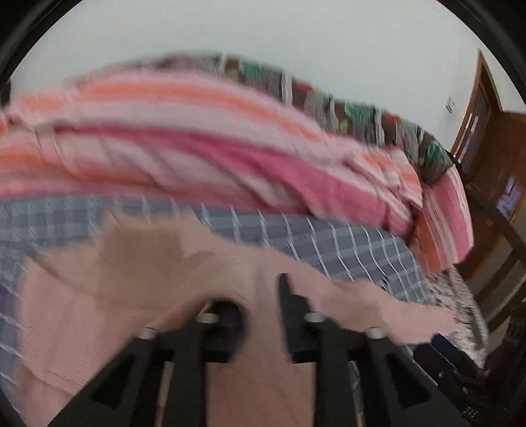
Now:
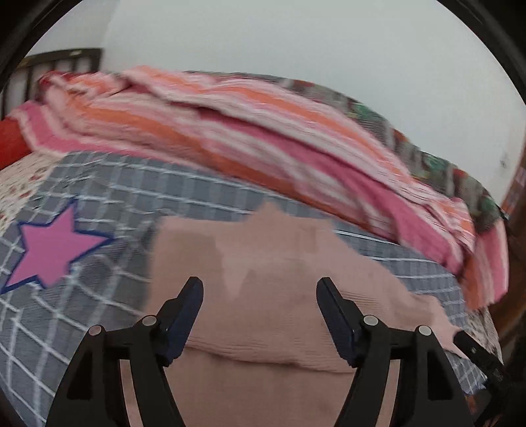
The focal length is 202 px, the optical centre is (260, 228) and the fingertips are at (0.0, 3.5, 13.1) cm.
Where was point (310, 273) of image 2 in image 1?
[172, 281]
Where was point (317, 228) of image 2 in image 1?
[174, 222]
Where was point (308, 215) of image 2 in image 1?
[166, 211]
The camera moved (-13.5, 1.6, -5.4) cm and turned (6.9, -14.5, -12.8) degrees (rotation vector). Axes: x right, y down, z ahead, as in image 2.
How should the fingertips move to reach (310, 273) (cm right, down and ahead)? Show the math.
Same point in image 1: (172, 281)
Lens distortion: too large to triangulate
Depth by eye ≈ 26.7 cm
Right of the camera ≈ 6.9 cm
Down from the camera ≈ 6.2 cm
From the fingertips = (right, down, depth) - fingertips = (6.9, 6.2, 26.7) - (0.0, 3.5, 13.1) = (6.9, 2.7, 13.6) cm
Between the fingers? no
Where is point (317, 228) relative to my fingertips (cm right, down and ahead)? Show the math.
Same point in image 1: (174, 222)
Lens distortion: small
Corrected for the turn = (174, 222) rotated by (-6.9, 14.5, 12.8) degrees = (230, 234)
Parallax in x = 230 - 317 = -87 px
Pixels from centre = 230 - 260 = -30 px
Depth = (focal length * move right - pixels from centre * move ahead) / parallax = (202 * (-13.5) - (-30) * (-5.4)) / (-87) = (-2727 - 162) / (-87) = -2889 / (-87) = 33.2 cm
Right of the camera ≈ 9.7 cm
Down from the camera ≈ -0.1 cm
From the fingertips = (right, down, depth) - fingertips = (9.7, -0.1, 33.2) - (0.0, 3.5, 13.1) = (9.7, -3.6, 20.1) cm
Between the fingers? no
